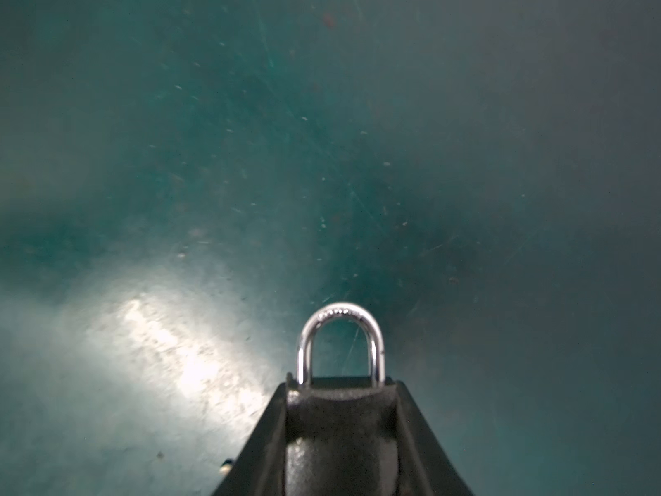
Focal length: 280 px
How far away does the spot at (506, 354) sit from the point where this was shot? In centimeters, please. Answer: 13.8 cm
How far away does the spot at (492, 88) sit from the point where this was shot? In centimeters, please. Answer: 12.9 cm
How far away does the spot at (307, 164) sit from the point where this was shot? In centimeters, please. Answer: 13.3 cm
